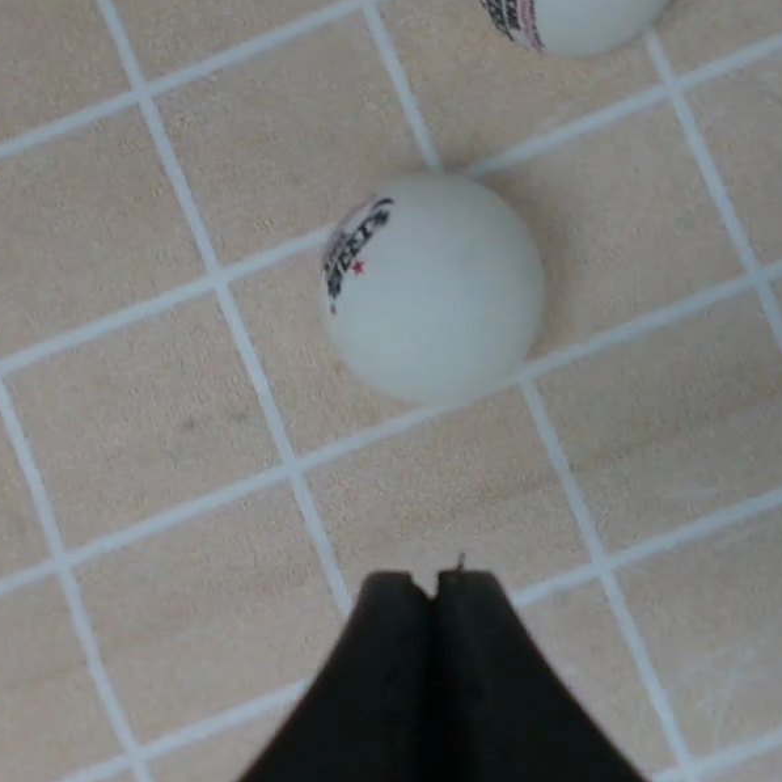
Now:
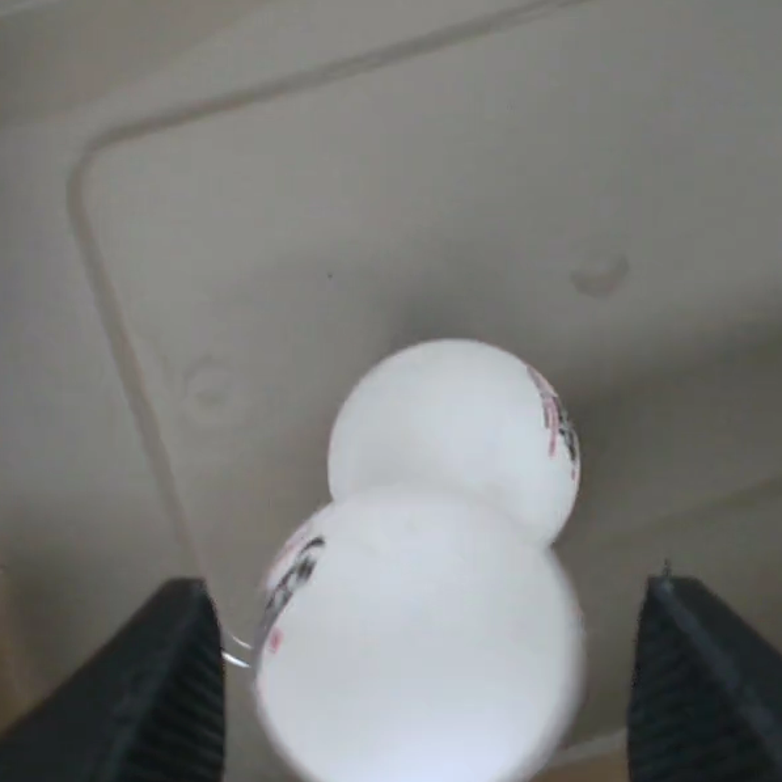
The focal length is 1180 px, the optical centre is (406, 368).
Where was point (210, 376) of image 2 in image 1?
out of view
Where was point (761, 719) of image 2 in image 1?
on the gripper
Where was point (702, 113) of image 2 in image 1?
out of view
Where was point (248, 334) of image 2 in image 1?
out of view
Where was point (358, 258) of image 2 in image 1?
out of view
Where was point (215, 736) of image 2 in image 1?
on the gripper
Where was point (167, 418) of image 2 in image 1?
out of view
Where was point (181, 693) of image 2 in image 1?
on the gripper
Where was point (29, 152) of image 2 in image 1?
out of view
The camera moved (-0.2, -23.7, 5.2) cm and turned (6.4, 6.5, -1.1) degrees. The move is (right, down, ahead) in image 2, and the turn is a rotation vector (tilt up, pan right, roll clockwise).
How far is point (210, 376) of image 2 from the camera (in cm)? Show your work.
In image 1: out of view, so can't triangulate
Estimated depth ≈ 21.0 cm
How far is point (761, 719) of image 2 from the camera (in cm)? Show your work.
In image 1: it moves with the camera, so can't triangulate
Estimated depth ≈ 8.7 cm
